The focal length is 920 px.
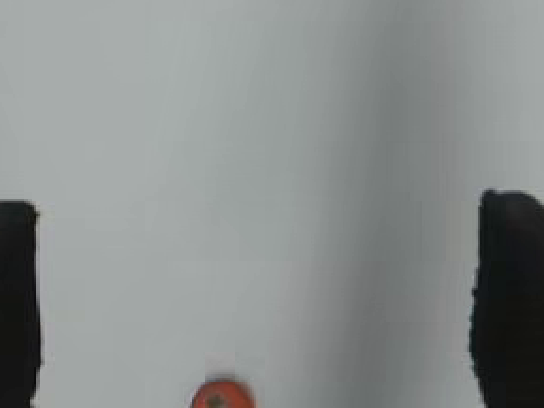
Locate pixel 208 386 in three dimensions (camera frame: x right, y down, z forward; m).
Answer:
(-0.029, 0.082, 0.439)

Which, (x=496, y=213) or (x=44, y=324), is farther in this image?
(x=44, y=324)

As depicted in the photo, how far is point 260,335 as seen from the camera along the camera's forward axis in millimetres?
442

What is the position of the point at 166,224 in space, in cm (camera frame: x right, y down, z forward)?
(-5.0, 1.0, 44.6)

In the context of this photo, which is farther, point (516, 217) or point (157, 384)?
point (157, 384)

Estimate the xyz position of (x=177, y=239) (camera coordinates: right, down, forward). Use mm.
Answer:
(-45, 17, 445)

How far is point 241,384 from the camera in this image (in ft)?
1.44

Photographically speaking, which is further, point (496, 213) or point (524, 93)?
point (524, 93)

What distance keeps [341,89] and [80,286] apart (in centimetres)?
15.6

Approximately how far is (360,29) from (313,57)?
28mm

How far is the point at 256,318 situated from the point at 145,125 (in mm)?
106

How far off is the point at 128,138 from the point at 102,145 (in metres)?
0.01

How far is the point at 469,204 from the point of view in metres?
0.45

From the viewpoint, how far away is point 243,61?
17.79 inches

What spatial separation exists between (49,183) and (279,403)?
149mm

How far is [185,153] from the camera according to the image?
448mm

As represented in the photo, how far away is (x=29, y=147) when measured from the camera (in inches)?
17.60

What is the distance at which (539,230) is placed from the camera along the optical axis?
107 mm

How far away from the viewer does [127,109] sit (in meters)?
0.45

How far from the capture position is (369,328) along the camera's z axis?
0.44 metres

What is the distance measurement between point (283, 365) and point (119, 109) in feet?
0.47
